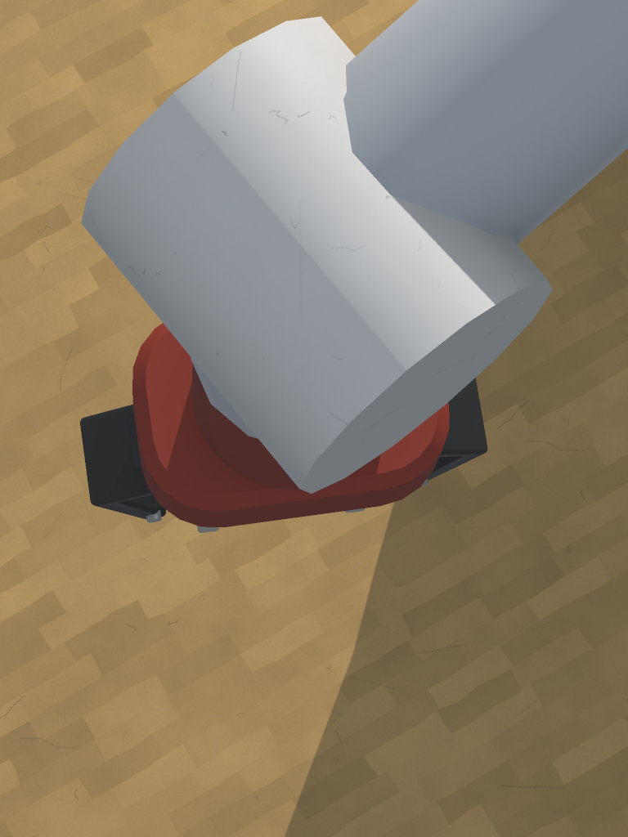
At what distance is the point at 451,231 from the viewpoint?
0.567 meters

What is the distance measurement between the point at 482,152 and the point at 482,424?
211 mm

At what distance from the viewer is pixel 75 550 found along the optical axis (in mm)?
1195

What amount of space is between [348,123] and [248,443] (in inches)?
4.93

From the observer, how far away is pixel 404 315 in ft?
1.826

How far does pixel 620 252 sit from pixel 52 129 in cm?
28.1

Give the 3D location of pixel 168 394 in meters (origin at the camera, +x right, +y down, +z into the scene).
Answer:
(-0.041, -0.007, 0.716)

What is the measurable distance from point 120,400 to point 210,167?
651 millimetres

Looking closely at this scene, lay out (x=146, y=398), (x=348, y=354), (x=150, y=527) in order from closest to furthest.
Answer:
(x=348, y=354), (x=146, y=398), (x=150, y=527)

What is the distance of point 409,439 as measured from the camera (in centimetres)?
71.7

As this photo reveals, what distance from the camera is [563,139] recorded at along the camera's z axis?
0.569 m

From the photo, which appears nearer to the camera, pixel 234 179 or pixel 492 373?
pixel 234 179

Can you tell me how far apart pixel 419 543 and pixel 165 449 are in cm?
49.5

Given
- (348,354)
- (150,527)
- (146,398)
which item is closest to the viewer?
(348,354)

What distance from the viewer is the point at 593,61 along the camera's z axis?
56.2 centimetres

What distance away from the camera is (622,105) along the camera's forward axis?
1.868 ft

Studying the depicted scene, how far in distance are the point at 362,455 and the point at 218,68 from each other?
10.0 centimetres

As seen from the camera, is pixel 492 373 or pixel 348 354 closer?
pixel 348 354

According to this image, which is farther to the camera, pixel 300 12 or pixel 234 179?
pixel 300 12

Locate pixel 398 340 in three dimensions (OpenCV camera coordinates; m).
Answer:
(0.018, -0.017, 0.555)

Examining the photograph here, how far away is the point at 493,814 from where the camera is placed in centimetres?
116.8

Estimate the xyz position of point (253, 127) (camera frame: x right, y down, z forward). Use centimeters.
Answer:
(-1.3, -6.4, 56.6)

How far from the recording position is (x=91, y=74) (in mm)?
1249
